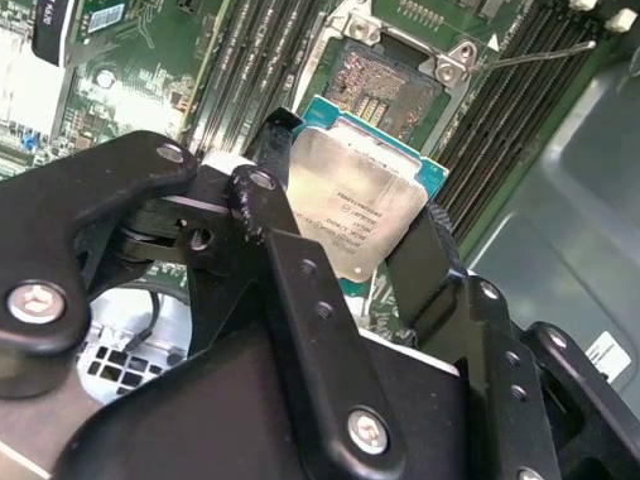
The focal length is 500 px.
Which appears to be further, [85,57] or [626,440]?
[85,57]

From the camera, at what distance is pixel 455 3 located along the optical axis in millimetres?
220

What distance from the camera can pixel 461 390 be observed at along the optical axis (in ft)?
0.305

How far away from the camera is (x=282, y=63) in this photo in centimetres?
23.0

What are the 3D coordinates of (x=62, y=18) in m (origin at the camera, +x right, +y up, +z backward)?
(-0.083, 0.071, -0.155)

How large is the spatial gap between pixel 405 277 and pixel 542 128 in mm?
155

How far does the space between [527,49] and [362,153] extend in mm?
142

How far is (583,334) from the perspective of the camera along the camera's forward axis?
196mm

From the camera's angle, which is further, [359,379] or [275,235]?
[275,235]

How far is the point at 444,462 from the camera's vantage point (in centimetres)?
7.6

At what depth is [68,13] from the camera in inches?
6.09

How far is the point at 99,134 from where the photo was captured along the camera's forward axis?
24.7cm

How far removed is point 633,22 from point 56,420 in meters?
0.252

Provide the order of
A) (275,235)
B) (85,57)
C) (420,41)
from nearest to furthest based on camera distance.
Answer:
(275,235) < (85,57) < (420,41)

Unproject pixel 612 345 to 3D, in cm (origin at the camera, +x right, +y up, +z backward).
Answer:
(10.6, -3.8, -18.2)

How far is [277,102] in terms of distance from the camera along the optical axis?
0.240m

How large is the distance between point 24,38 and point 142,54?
0.166 feet
